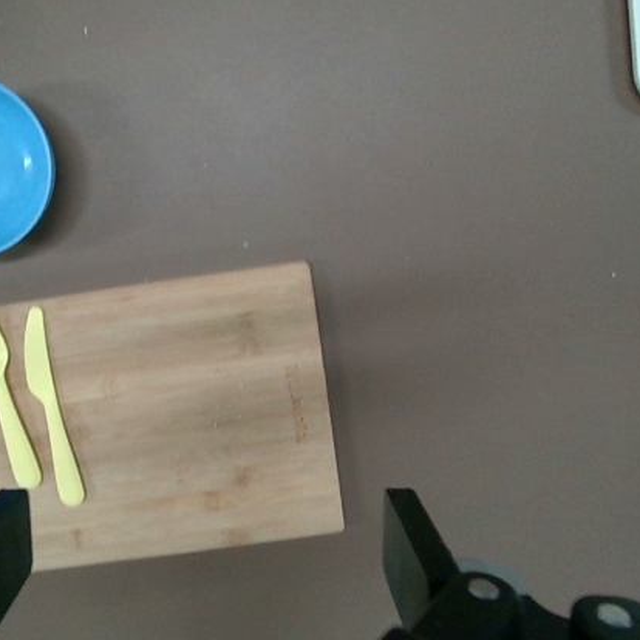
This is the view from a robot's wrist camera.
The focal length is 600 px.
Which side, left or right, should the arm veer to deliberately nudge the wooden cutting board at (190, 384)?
left
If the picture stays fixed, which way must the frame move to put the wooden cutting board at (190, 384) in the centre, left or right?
left
